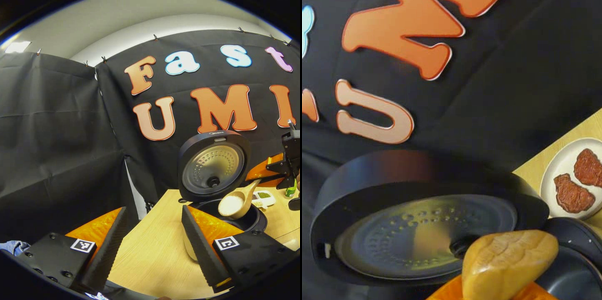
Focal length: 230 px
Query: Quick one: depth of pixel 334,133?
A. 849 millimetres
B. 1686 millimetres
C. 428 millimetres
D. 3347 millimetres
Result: A. 849 millimetres
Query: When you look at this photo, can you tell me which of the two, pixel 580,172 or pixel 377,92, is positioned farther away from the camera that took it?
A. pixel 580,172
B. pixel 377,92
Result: B. pixel 377,92
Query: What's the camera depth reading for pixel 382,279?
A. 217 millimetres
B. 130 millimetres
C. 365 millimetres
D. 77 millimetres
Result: A. 217 millimetres
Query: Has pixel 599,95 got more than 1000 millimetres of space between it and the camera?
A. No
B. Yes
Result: A. No
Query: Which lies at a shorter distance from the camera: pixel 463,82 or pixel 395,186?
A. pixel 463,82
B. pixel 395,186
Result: B. pixel 395,186
